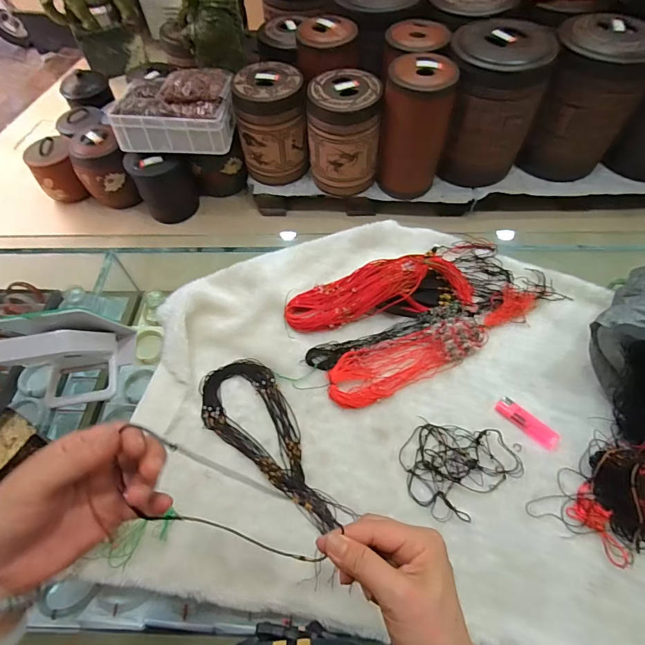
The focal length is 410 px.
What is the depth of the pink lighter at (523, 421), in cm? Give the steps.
Opposite edges: (497, 402), (557, 445)
Physical size ≈ 9.6 cm
Size in pixels = √((557 − 497)² + (445 − 402)²) = 74 px
Depth = focal length × physical size ÷ size in pixels = 410 × 9.6 ÷ 74 = 53.2 cm
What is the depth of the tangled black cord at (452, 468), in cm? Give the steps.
Opposite edges: (400, 465), (524, 465)
Physical size ≈ 14.9 cm
Size in pixels = 524 − 400 = 124 px
Depth = focal length × physical size ÷ size in pixels = 410 × 14.9 ÷ 124 = 49.3 cm
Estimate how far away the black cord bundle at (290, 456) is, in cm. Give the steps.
Opposite edges: (224, 366), (321, 534)
Physical size ≈ 24.9 cm
Size in pixels = √((321 − 224)² + (534 − 366)²) = 194 px
Depth = focal length × physical size ÷ size in pixels = 410 × 24.9 ÷ 194 = 52.6 cm
